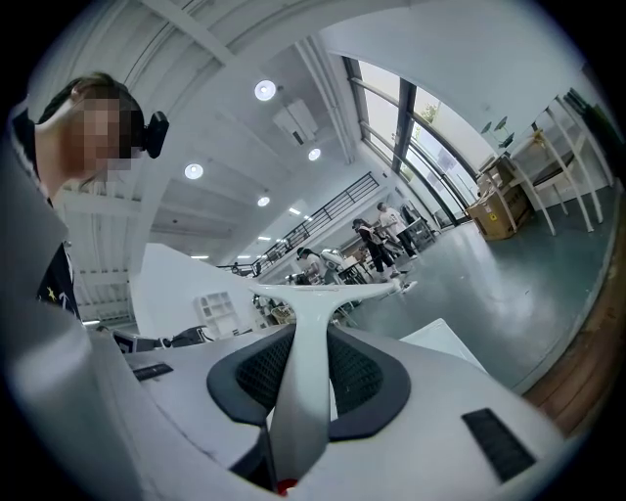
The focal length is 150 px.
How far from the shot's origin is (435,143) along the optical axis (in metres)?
2.00

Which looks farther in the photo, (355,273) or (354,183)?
(354,183)

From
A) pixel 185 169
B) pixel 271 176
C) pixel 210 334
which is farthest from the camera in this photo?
pixel 271 176

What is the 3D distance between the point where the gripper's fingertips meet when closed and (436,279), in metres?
2.05

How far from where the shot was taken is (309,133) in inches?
166.09

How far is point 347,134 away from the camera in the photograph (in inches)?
174.09

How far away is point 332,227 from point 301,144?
11.198 feet

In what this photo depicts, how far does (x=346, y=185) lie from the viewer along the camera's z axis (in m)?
6.03

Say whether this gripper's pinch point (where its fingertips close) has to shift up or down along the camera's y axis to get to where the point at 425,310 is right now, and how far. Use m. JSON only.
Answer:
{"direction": "down", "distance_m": 0.502}

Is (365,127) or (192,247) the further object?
(192,247)

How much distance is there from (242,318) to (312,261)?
2935mm

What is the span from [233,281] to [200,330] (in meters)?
2.75

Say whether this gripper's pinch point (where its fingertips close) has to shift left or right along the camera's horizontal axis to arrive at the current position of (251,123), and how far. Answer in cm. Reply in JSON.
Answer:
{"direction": "left", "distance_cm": 186.8}

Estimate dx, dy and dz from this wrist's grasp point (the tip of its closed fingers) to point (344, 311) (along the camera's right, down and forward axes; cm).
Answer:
(54.8, 105.8, 233.1)

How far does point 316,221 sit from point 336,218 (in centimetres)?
96.2

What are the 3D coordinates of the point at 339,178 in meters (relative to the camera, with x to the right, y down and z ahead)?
(1.149, -3.098, 6.110)

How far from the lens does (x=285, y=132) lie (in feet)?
12.74

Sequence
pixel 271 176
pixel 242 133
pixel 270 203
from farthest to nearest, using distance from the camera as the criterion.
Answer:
pixel 270 203 > pixel 271 176 > pixel 242 133

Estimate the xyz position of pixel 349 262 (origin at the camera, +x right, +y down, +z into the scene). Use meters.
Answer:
(0.984, 0.395, 3.977)

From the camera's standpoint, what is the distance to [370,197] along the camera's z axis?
5.55 m

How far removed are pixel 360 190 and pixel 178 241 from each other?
8.58 m

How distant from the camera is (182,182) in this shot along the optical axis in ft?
12.41

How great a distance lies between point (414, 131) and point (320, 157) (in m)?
4.33

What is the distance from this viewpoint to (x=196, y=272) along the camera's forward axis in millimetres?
3453

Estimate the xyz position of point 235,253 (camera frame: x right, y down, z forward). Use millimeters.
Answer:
(-4464, 312, 7764)

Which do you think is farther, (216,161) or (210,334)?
(216,161)

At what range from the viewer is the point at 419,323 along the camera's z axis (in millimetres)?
976
